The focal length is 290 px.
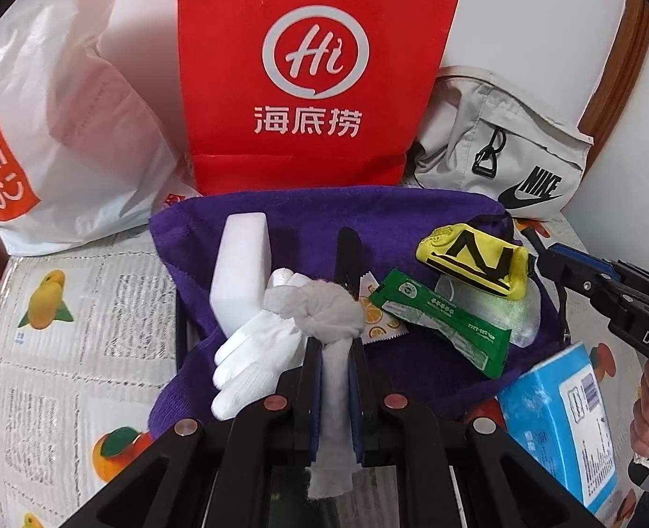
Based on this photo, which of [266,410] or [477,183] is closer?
[266,410]

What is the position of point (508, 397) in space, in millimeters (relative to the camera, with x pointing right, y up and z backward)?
(147, -106, -179)

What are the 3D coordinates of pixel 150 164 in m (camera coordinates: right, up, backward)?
(-0.162, 0.093, -0.223)

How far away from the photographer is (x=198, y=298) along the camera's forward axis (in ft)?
0.602

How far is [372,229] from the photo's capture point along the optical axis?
11.20 inches

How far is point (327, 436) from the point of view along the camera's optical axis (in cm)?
9.3

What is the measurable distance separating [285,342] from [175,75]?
0.935 ft

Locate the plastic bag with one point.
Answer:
[56,111]

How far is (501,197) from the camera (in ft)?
1.038

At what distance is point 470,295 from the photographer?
0.761ft

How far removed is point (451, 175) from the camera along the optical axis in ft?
1.020

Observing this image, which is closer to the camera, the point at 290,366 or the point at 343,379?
the point at 343,379

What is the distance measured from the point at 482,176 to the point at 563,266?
0.204 m

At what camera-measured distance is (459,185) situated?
0.311 meters

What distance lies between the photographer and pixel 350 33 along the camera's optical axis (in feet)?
0.570

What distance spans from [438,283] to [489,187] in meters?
0.161

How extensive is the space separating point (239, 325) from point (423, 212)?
0.751 ft

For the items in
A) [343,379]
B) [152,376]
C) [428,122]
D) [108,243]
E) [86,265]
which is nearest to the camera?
[343,379]
